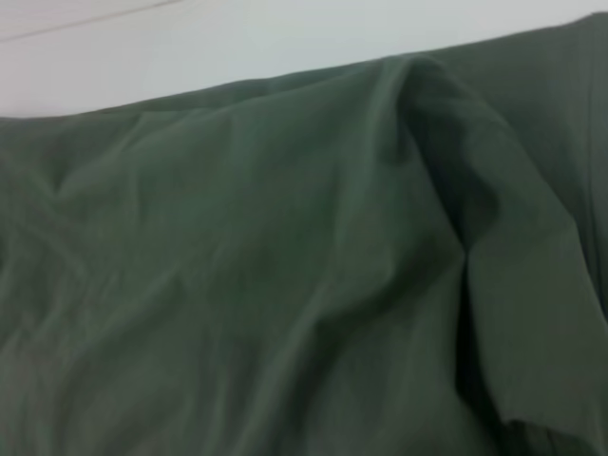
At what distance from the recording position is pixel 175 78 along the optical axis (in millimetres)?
401

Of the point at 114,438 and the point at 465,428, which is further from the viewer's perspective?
the point at 114,438

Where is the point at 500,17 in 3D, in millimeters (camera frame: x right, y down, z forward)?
(99, -110, 301)

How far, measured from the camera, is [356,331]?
0.26 m

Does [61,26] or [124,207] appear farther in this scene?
[61,26]

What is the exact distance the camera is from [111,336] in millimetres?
320

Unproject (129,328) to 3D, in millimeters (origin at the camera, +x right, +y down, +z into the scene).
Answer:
(-98, 54, 317)

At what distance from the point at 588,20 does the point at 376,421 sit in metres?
0.21

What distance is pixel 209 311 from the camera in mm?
302

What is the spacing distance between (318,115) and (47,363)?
21.2 centimetres

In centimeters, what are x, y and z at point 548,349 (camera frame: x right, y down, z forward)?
(9.1, 4.5, 22.0)

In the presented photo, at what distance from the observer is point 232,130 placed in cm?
35.3

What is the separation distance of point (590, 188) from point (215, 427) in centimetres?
19.7

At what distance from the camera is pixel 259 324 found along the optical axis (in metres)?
0.29

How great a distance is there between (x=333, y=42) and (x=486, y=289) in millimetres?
183

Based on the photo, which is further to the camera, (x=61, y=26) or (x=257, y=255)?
(x=61, y=26)

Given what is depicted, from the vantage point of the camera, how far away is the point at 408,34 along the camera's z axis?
1.063 feet

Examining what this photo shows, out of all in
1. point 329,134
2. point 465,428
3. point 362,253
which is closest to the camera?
point 465,428

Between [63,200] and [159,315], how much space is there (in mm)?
132

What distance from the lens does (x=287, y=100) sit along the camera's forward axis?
0.34 metres

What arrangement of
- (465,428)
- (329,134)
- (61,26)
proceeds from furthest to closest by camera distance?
(61,26) > (329,134) > (465,428)

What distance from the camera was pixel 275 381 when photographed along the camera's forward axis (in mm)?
266

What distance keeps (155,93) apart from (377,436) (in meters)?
0.28
